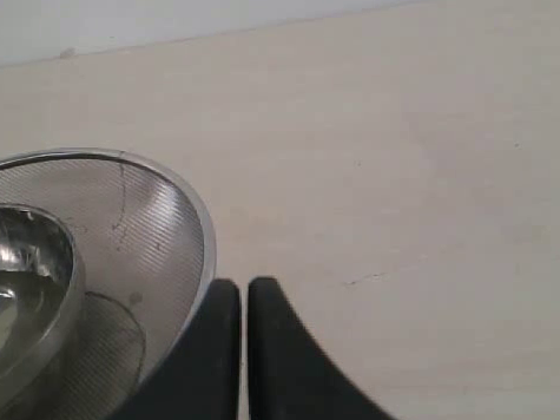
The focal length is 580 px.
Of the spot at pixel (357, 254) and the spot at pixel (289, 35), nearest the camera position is the spot at pixel (357, 254).
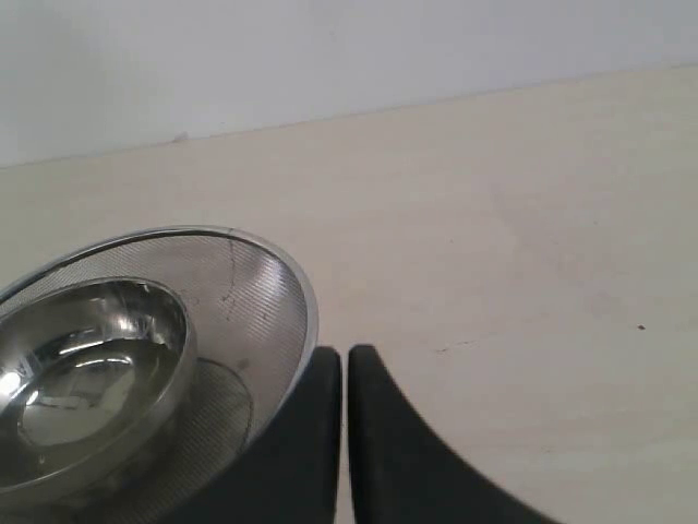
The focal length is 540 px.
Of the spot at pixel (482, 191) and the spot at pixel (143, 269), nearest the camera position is the spot at pixel (143, 269).
